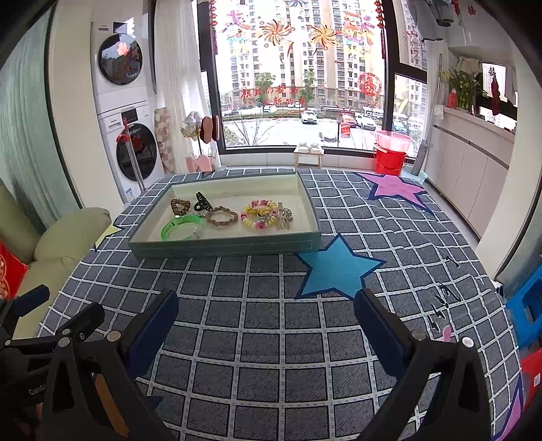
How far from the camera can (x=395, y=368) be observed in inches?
2.04

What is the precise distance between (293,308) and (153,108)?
2068 mm

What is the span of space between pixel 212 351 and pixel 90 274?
0.886ft

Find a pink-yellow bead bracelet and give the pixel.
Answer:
[259,214]

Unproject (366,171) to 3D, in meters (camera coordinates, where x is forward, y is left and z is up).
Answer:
(1.922, -1.053, 0.627)

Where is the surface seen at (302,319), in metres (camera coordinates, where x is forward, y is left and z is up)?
(0.205, -0.039, -0.094)

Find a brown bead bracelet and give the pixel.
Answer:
(222, 217)

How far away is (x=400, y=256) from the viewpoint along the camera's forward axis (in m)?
0.260

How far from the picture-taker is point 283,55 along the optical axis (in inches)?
56.43

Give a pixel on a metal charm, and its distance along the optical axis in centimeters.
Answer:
(284, 219), 34.0 centimeters

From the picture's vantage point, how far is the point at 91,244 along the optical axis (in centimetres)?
48.3

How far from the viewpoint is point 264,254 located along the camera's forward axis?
0.285 m

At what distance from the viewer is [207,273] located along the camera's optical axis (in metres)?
0.265

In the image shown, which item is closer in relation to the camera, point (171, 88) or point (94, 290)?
point (94, 290)

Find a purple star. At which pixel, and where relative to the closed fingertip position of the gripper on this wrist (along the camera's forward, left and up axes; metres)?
(395, 190), offset (0.293, -0.309, 0.134)

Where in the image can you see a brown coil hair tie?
[180,206]

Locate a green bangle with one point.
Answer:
(181, 228)

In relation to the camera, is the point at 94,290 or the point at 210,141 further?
the point at 210,141

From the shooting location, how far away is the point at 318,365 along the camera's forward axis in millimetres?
162

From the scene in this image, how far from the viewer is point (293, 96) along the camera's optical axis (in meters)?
1.701

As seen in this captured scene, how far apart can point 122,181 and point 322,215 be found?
1.537 metres

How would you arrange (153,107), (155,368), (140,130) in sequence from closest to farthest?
(155,368), (140,130), (153,107)

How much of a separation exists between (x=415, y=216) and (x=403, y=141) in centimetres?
162.5
